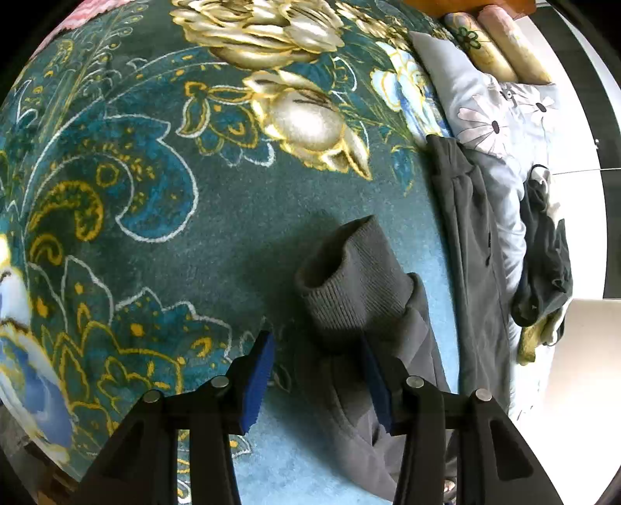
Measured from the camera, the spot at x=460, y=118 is 27.9 centimeters away.
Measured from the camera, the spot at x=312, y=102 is 16.3 centimeters away.
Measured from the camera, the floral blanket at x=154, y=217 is 11.1 centimeters away.
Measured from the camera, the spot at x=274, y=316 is 14.8 centimeters away.
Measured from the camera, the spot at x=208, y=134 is 12.4 centimeters away.
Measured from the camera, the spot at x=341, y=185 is 17.7 centimeters away.
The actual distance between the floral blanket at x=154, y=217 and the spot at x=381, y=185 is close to 18.1 centimeters.
